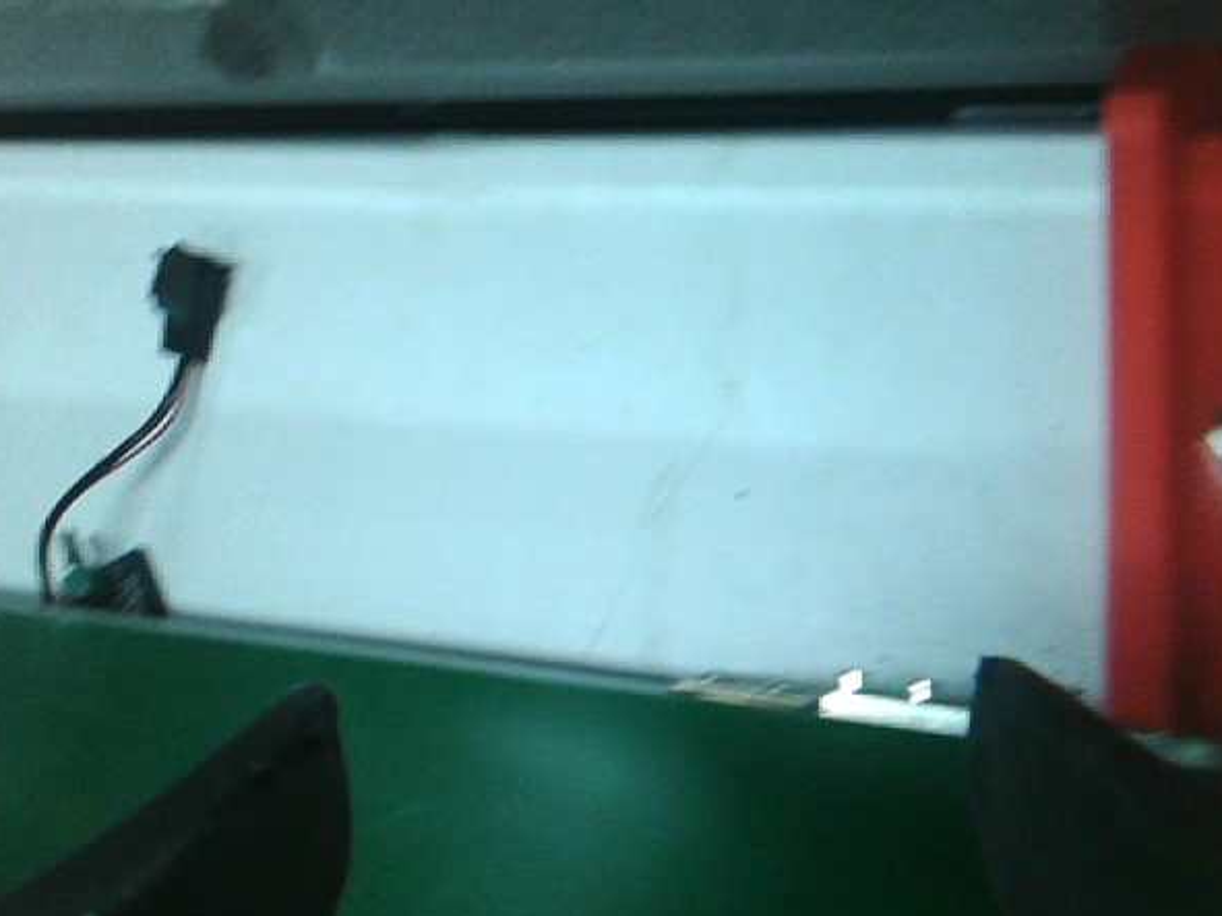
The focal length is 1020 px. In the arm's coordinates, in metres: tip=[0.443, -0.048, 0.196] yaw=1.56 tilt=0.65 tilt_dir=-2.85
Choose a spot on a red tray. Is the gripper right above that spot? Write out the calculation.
Red tray: at (1210, 125)
Spot straight below the gripper: (783, 744)
Offset right in the picture: about 0.117 m
Offset up in the picture: about 0.159 m
Picture right, in the arm's axes = (cos(yaw), sin(yaw)) = (cos(1.56), sin(1.56)) = (0.011, 1.000)
Picture up, in the arm's axes = (-sin(yaw), cos(yaw)) = (-1.000, 0.011)
Move = offset right * picture right + offset up * picture up = 0.117 * (0.011, 1.000) + 0.159 * (-1.000, 0.011) = (-0.158, 0.119) m
New position = tip + move = (0.443, -0.048) + (-0.158, 0.119) = (0.285, 0.071) m
Length of the move = sqrt((-0.158)^2 + 0.119^2) = 0.198 m
Lined up (within 0.02 m)? 0.198 >= 0.02, so no
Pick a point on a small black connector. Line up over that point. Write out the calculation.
Small black connector: at (189, 288)
Spot straight below the gripper: (783, 744)
Offset right in the picture: about -0.198 m
Offset up in the picture: about 0.153 m
Picture right, in the arm's axes = (cos(yaw), sin(yaw)) = (cos(1.56), sin(1.56)) = (0.011, 1.000)
Picture up, in the arm's axes = (-sin(yaw), cos(yaw)) = (-1.000, 0.011)
Move = offset right * picture right + offset up * picture up = -0.198 * (0.011, 1.000) + 0.153 * (-1.000, 0.011) = (-0.155, -0.196) m
New position = tip + move = (0.443, -0.048) + (-0.155, -0.196) = (0.288, -0.244) m
Length of the move = sqrt((-0.155)^2 + (-0.196)^2) = 0.250 m
Already lined up (within 0.02 m)? 0.250 >= 0.02, so no
